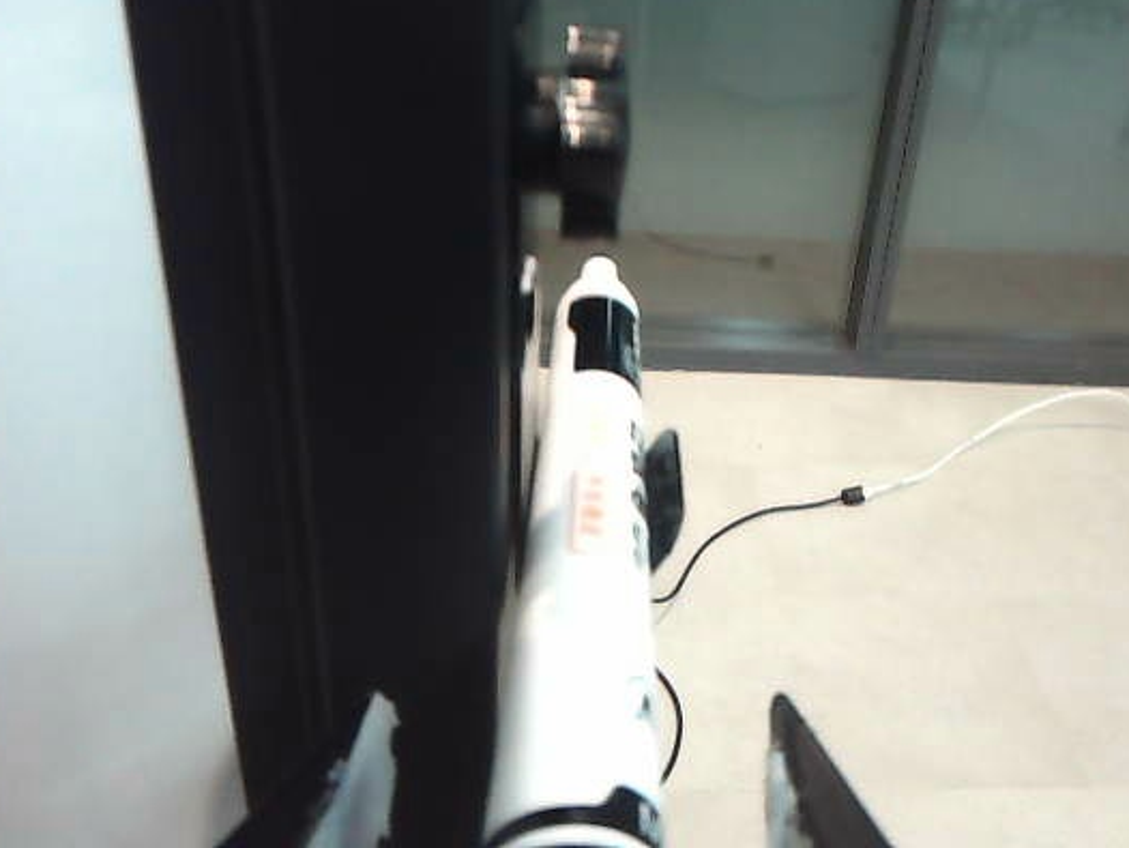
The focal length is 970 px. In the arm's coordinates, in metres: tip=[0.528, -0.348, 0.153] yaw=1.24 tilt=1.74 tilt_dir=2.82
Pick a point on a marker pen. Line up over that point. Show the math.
Marker pen: at (580, 548)
Spot straight below the gripper: (580, 709)
Gap right in the picture: about -0.002 m
Gap up in the picture: about 0.017 m
Picture right, in the arm's axes = (cos(yaw), sin(yaw)) = (cos(1.24), sin(1.24)) = (0.325, 0.946)
Picture up, in the arm's axes = (-sin(yaw), cos(yaw)) = (-0.946, 0.325)
Move = gap right * picture right + gap up * picture up = -0.002 * (0.325, 0.946) + 0.017 * (-0.946, 0.325) = (-0.017, 0.004) m
Goal = tip + move = (0.528, -0.348) + (-0.017, 0.004) = (0.511, -0.344) m
Length of the move = sqrt((-0.017)^2 + 0.004^2) = 0.017 m
Lined up before moving (within 0.02 m)? 0.017 < 0.02, so yes
